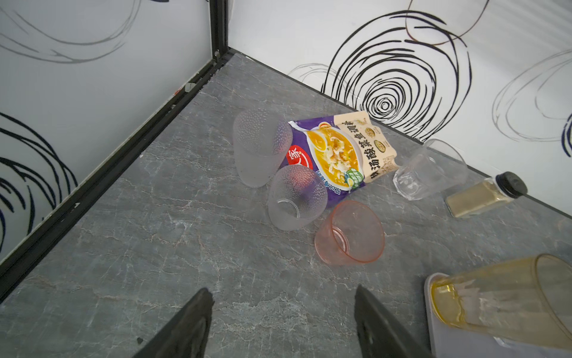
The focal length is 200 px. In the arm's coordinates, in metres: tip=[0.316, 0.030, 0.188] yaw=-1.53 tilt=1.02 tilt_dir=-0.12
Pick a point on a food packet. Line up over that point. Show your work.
Food packet: pixel (340, 146)
Going straight down, the gripper lands at: (244, 305)
Error right in the image ~ 0.158 m
Error up in the image ~ 0.246 m
Image right, in the arm's axes = (cos(yaw), sin(yaw)) = (cos(-1.53), sin(-1.53)) = (0.041, -0.999)
Image up, in the arm's axes = (-sin(yaw), cos(yaw)) = (0.999, 0.041)
Move = error right * image right + error up * image up = 0.158 * (0.041, -0.999) + 0.246 * (0.999, 0.041) = (0.252, -0.148) m
Target = tip + move = (0.316, 0.030) + (0.252, -0.148) = (0.568, -0.118) m
Length of the move = sqrt(0.252**2 + (-0.148)**2) = 0.292 m
Already lined up (within 0.02 m)? 0.292 >= 0.02, so no
